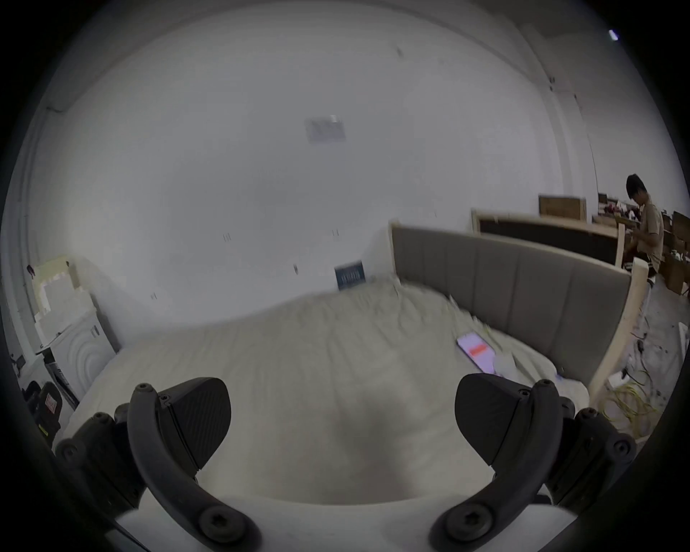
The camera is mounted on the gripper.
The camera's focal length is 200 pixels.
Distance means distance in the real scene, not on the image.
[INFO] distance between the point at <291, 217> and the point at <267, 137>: 19 in
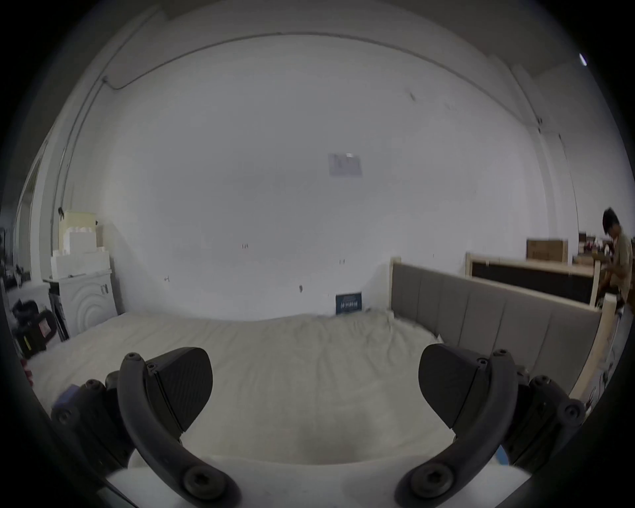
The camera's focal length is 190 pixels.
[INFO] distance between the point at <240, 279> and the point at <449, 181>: 70 in
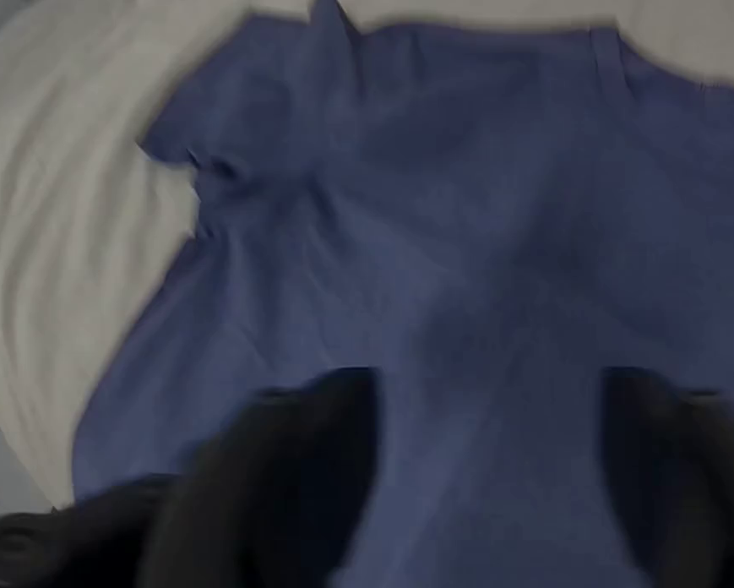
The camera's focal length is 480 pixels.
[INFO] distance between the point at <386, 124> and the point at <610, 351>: 7 in
